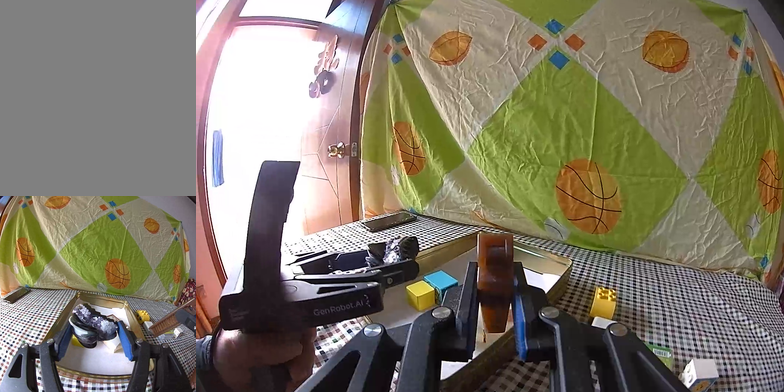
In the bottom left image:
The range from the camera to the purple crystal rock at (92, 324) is 4.1 inches.
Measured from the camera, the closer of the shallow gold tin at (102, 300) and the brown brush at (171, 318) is the brown brush.
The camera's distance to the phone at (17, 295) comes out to 12.1 inches.
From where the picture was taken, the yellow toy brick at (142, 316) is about 11.8 inches away.
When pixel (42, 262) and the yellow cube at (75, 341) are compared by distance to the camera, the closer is the yellow cube at (75, 341).
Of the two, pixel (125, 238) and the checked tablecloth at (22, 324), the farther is pixel (125, 238).
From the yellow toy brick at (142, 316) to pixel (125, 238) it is 15.3 inches.
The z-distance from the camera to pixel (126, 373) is 4.8 inches.
